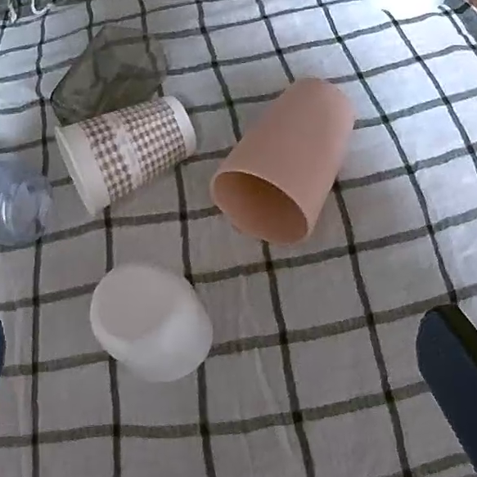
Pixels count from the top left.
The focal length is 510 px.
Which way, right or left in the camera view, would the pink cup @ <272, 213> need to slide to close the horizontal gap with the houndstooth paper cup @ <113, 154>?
left
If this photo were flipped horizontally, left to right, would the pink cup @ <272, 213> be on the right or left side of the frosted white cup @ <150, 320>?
left
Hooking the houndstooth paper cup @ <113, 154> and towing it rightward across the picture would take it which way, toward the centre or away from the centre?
toward the centre
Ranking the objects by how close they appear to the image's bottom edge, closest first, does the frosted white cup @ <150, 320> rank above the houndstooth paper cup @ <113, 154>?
yes
